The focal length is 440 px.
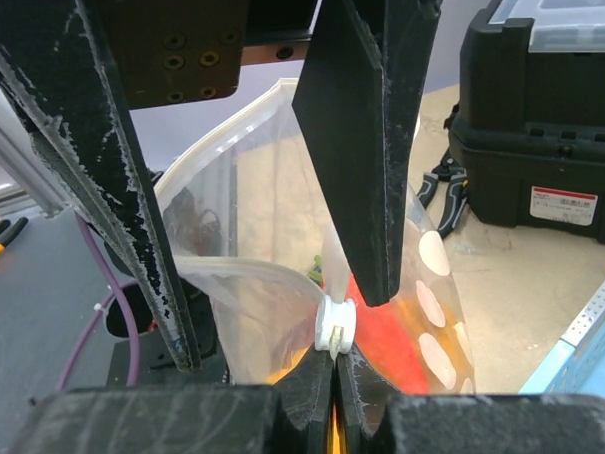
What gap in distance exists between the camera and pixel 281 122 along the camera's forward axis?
0.28 meters

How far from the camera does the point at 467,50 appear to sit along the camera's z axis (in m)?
0.34

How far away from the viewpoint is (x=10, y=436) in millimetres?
441

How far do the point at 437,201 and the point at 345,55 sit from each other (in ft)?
1.36

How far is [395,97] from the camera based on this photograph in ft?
0.33

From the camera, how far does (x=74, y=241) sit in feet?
2.15

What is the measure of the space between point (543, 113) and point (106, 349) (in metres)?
0.48

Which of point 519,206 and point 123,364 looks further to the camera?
point 123,364

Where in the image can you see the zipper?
(241, 266)

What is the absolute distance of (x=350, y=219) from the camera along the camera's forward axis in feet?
0.41

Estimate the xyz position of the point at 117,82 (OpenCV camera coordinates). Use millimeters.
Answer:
(-33, -26, 82)

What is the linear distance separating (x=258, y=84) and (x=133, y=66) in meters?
0.57

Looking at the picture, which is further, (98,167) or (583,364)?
(583,364)

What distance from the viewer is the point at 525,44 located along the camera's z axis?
30.4cm

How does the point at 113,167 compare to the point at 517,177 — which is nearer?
the point at 113,167

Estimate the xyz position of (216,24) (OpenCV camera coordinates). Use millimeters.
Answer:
(-23, -54, 119)

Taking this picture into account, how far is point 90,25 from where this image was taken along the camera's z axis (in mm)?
76

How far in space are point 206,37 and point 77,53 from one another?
0.05 m
